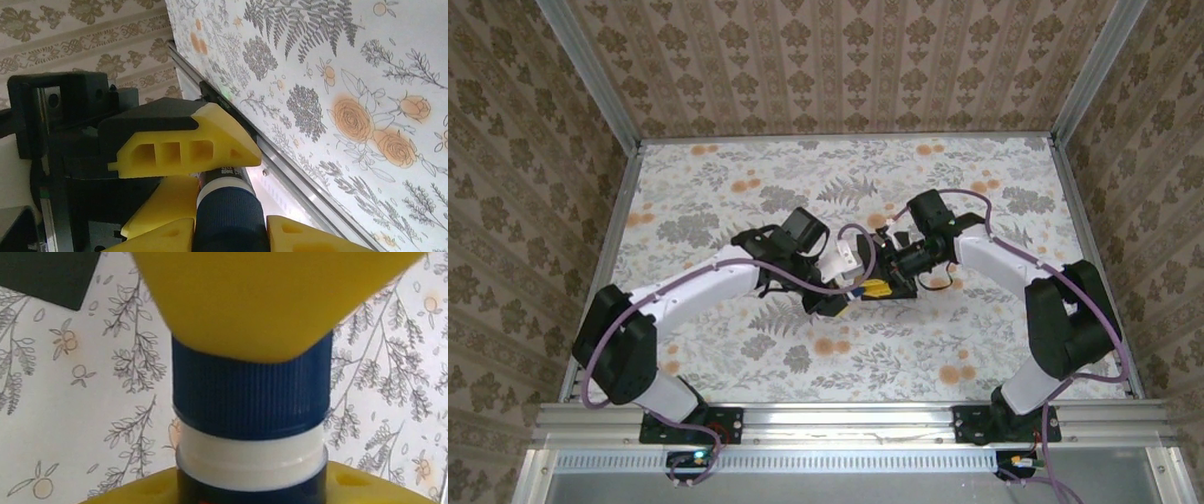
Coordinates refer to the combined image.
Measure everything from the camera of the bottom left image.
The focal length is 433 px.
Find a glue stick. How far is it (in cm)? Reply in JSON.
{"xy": [253, 467], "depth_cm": 6.1}
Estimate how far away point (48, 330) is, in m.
0.193
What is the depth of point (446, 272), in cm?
26.4
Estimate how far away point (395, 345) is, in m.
0.247
